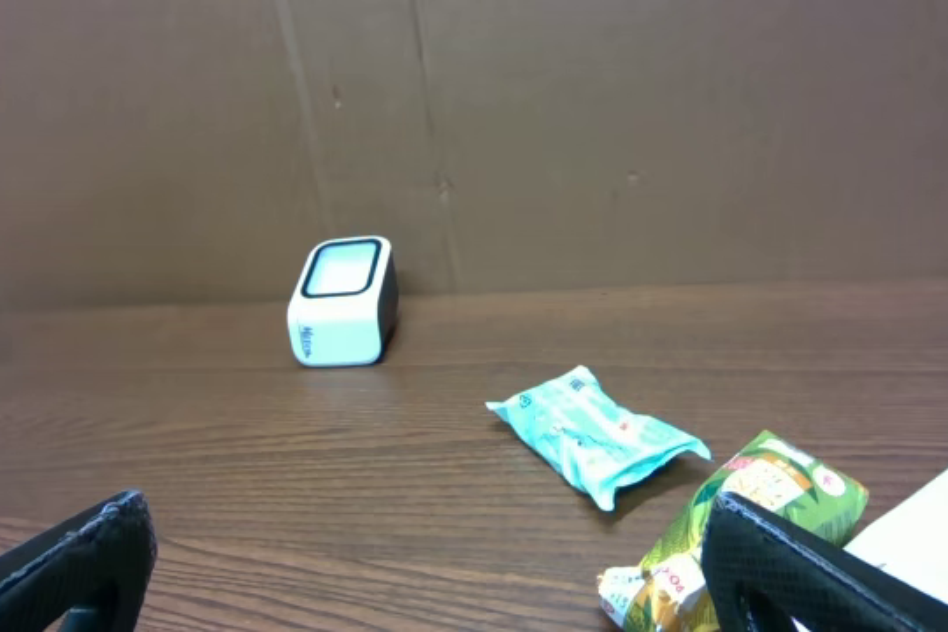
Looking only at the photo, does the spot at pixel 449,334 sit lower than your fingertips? No
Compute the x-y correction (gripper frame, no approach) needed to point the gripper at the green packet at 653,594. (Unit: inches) Right: 3.7 in / down: 5.1 in
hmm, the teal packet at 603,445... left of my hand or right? Right
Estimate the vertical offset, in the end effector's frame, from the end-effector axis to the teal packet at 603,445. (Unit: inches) Down: 5.8 in
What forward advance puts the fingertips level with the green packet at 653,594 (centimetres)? Approx. 9.3 cm
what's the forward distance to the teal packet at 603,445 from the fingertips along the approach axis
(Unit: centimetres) Approx. 21.5 cm
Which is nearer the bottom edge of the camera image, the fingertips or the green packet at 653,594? The green packet at 653,594
